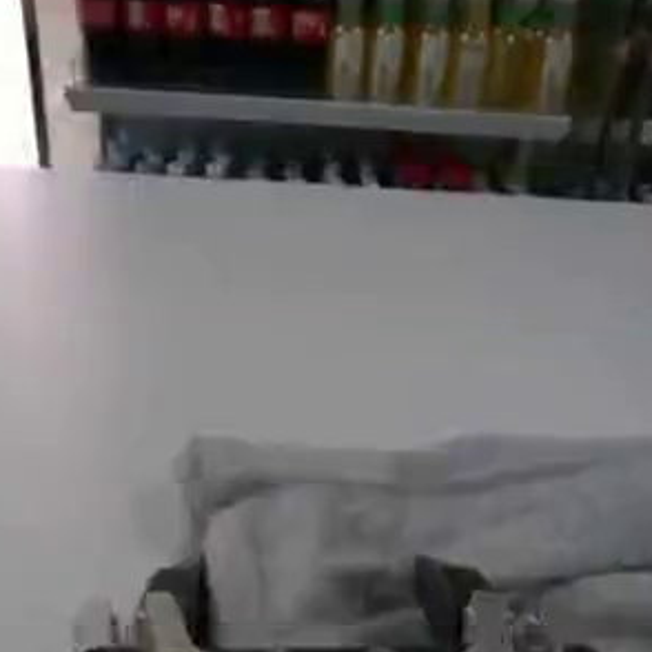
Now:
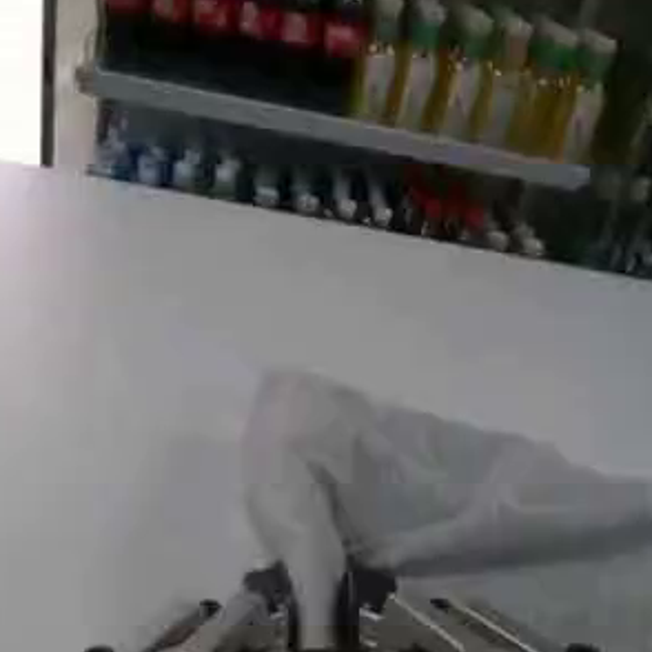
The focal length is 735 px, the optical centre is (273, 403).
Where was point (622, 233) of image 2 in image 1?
[612, 179]
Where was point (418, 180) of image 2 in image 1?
[404, 152]
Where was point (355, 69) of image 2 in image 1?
[326, 53]
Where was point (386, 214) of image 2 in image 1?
[375, 183]
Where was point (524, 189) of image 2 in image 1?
[519, 151]
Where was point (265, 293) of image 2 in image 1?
[173, 243]
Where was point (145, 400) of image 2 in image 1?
[42, 327]
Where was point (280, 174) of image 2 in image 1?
[271, 161]
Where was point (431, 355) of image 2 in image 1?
[315, 276]
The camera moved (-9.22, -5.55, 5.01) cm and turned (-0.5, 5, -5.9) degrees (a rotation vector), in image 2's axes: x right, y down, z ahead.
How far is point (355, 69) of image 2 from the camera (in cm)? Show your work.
Match in image 1: (326, 53)
Lens distortion: small
With the camera's turn undone = (326, 53) rotated by (0.5, -5, 5.9) degrees = (298, 51)
Disparity in x = 298 - 355 = -57 px
Pixels from centre = 298 - 273 = 25 px
Depth = (focal length × move right - pixels from centre × move ahead) / disparity = (735 × (-9.22) - 25 × 5.01) / (-57) = (-6776.7 - 125.25) / (-57) = -6901.95 / (-57) = 121.1 cm
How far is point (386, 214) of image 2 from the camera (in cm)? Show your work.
Match in image 1: (375, 183)
Lens distortion: small
With the camera's turn undone = (375, 183) rotated by (0.5, -5, 5.9) degrees = (333, 186)
Disparity in x = 333 - 386 = -53 px
Pixels from centre = 333 - 273 = 60 px
Depth = (focal length × move right - pixels from centre × move ahead) / disparity = (735 × (-9.22) - 60 × 5.01) / (-53) = (-6776.7 - 300.6) / (-53) = -7077.3 / (-53) = 133.5 cm
